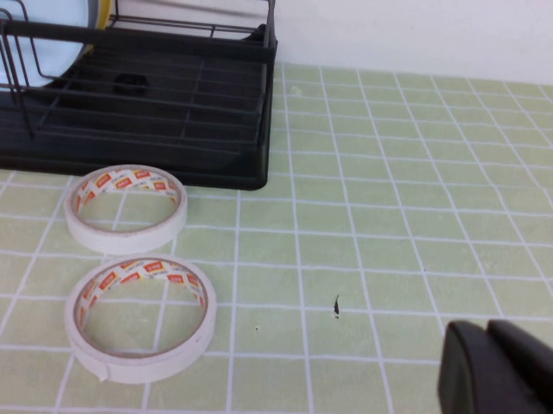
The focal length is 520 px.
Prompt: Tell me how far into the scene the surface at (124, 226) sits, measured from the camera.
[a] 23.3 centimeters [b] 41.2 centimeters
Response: b

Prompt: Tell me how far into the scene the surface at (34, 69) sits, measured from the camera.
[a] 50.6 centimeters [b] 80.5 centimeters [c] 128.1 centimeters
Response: a

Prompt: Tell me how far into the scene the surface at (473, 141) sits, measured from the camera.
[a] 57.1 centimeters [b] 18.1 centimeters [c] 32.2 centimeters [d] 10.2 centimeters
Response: a

